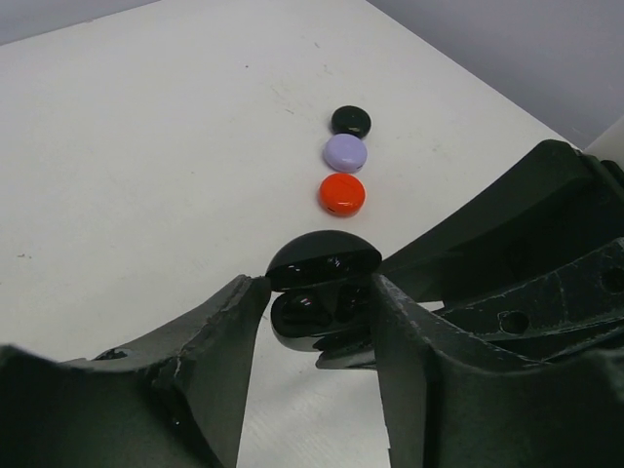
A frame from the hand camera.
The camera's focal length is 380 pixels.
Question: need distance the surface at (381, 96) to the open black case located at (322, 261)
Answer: 43.3 cm.

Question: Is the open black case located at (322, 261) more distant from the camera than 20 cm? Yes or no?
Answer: No.

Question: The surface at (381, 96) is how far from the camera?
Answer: 52.0 cm.

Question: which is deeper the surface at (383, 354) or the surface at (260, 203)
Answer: The surface at (260, 203).

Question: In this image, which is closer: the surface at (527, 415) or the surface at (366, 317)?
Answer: The surface at (527, 415).

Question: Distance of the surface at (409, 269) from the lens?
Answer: 16.2 cm.

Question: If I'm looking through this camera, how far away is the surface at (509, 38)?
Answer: 55.4 cm.

